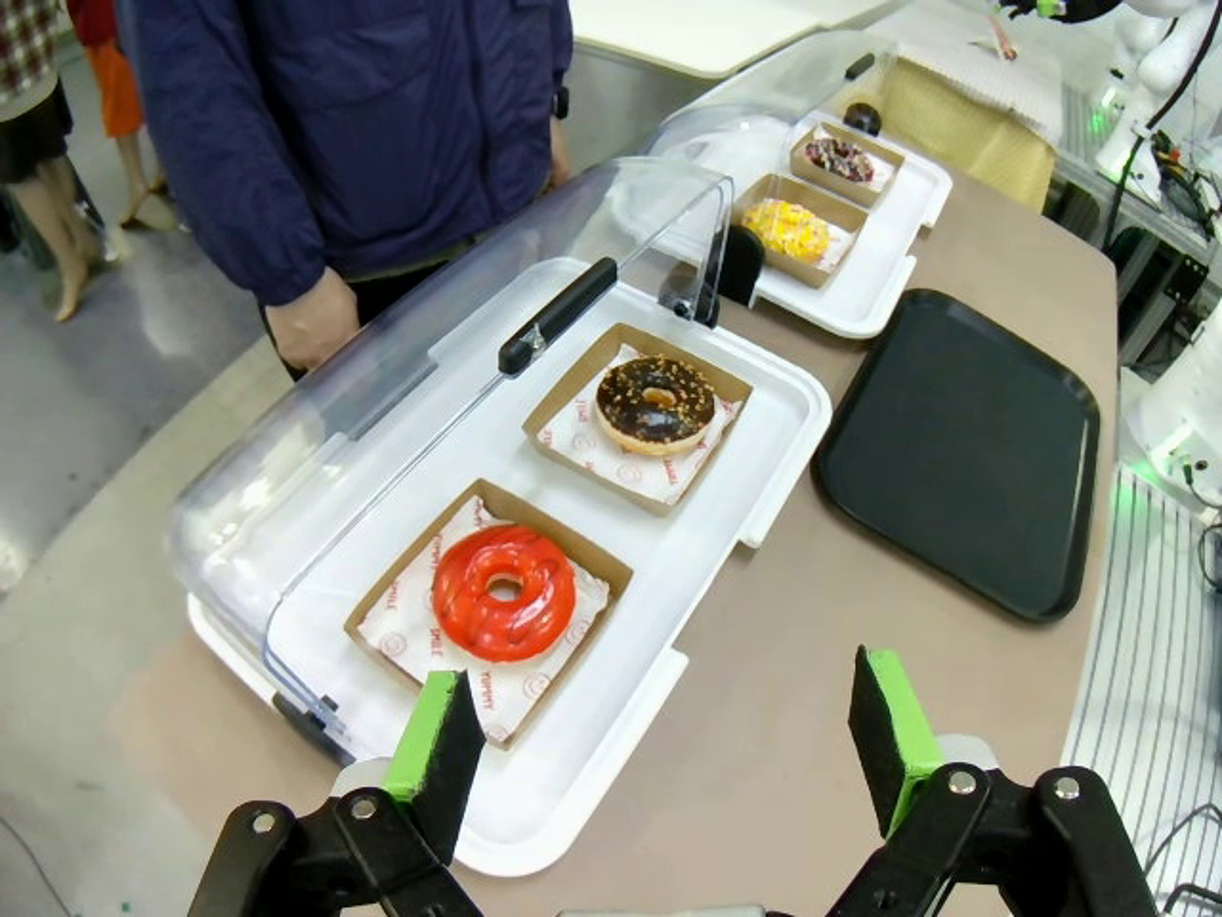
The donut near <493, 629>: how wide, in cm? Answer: The physical width of the donut near <493, 629> comes out to 8.9 centimeters.
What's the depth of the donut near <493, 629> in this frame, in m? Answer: The depth of the donut near <493, 629> is 0.406 meters.
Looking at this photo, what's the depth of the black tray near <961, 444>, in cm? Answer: The estimated depth of the black tray near <961, 444> from the camera is 58.5 centimeters.
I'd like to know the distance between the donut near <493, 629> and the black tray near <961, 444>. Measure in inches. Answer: distance from the donut near <493, 629> to the black tray near <961, 444> is roughly 17.7 inches
